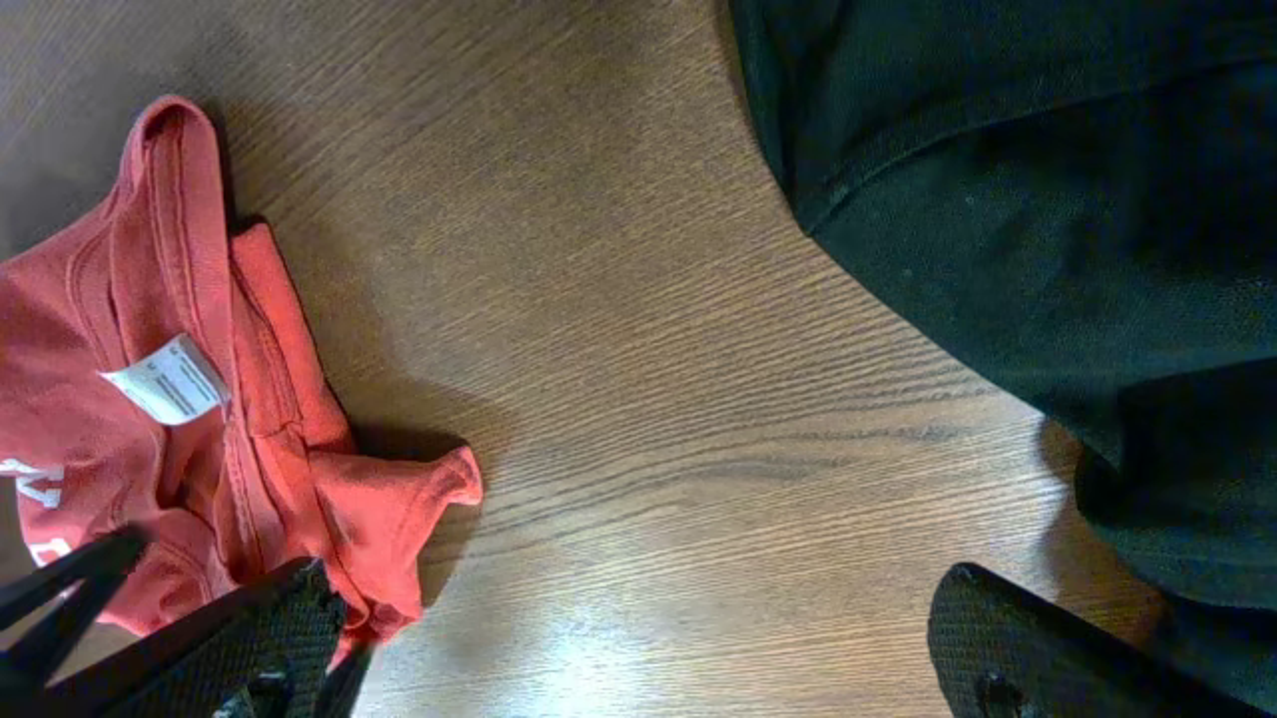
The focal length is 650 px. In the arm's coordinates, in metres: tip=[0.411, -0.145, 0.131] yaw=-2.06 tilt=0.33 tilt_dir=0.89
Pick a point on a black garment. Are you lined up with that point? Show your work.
Black garment: pixel (1018, 142)
Spot straight below the gripper: (767, 321)
Offset right in the image ≈ 0.060 m
Offset up in the image ≈ 0.059 m
Image right, in the arm's axes = (cos(yaw), sin(yaw)) = (cos(-2.06), sin(-2.06)) = (-0.470, -0.883)
Image up, in the arm's axes = (-sin(yaw), cos(yaw)) = (0.883, -0.470)
Move = offset right × image right + offset up × image up = 0.060 × (-0.470, -0.883) + 0.059 × (0.883, -0.470) = (0.024, -0.081) m
Goal = tip + move = (0.411, -0.145) + (0.024, -0.081) = (0.435, -0.226) m
Distance to move = √(0.024² + (-0.081)²) = 0.084 m
Lined up (within 0.02 m)? 0.084 ≥ 0.02, so no
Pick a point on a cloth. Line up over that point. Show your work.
Cloth: pixel (250, 489)
Spot straight below the gripper: (767, 321)
Offset right in the image ≈ -0.204 m
Offset up in the image ≈ -0.083 m
Image right, in the arm's axes = (cos(yaw), sin(yaw)) = (cos(-2.06), sin(-2.06)) = (-0.470, -0.883)
Image up, in the arm's axes = (-sin(yaw), cos(yaw)) = (0.883, -0.470)
Move = offset right × image right + offset up × image up = -0.204 × (-0.470, -0.883) + (-0.083) × (0.883, -0.470) = (0.023, 0.219) m
Goal = tip + move = (0.411, -0.145) + (0.023, 0.219) = (0.434, 0.074) m
Distance to move = √(0.023² + 0.219²) = 0.220 m
Lined up already (within 0.02 m)? 0.220 ≥ 0.02, so no
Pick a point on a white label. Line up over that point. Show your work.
White label: pixel (170, 381)
Spot straight below the gripper: (767, 321)
Offset right in the image ≈ -0.225 m
Offset up in the image ≈ -0.033 m
Image right, in the arm's axes = (cos(yaw), sin(yaw)) = (cos(-2.06), sin(-2.06)) = (-0.470, -0.883)
Image up, in the arm's axes = (-sin(yaw), cos(yaw)) = (0.883, -0.470)
Move = offset right × image right + offset up × image up = -0.225 × (-0.470, -0.883) + (-0.033) × (0.883, -0.470) = (0.077, 0.214) m
Goal = tip + move = (0.411, -0.145) + (0.077, 0.214) = (0.488, 0.069) m
Distance to move = √(0.077² + 0.214²) = 0.227 m
Lined up already (within 0.02 m)? 0.227 ≥ 0.02, so no
